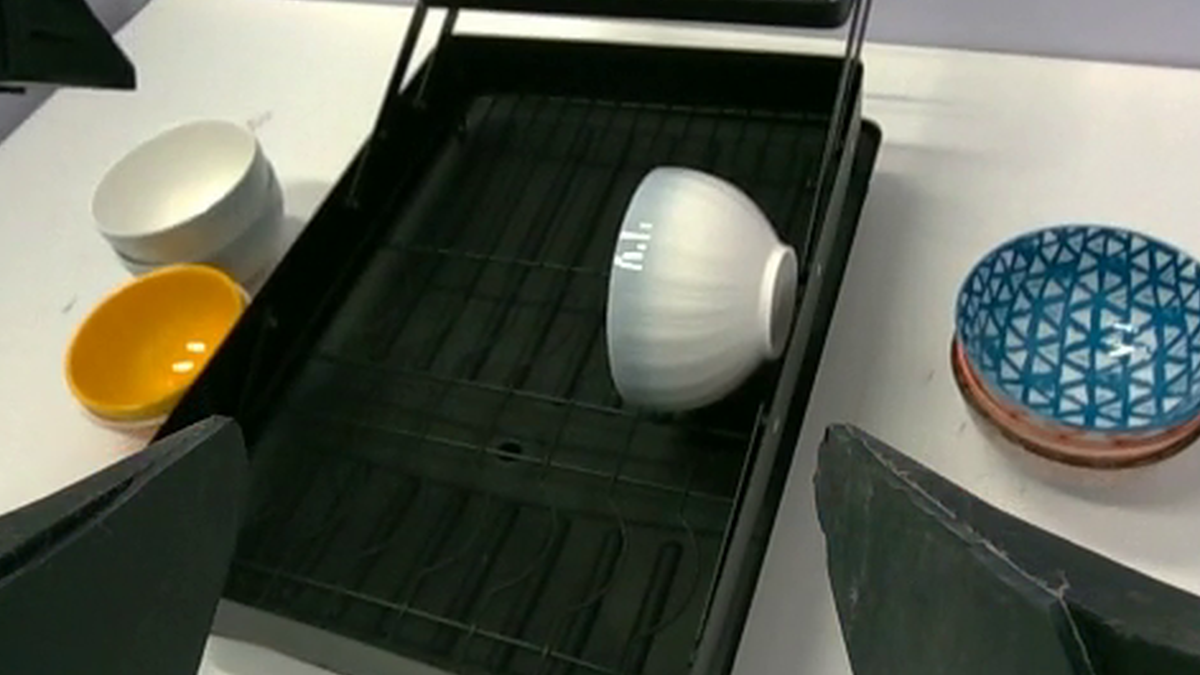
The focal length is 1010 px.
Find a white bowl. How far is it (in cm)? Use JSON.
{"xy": [701, 284], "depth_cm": 44.1}
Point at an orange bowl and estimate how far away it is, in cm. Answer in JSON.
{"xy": [146, 342], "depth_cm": 63.1}
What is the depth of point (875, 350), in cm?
57.3
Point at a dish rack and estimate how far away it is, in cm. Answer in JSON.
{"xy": [526, 554], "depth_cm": 50.5}
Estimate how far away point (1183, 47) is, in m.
0.66
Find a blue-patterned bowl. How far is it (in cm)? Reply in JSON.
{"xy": [1091, 324], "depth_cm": 49.9}
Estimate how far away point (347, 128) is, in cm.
80.7
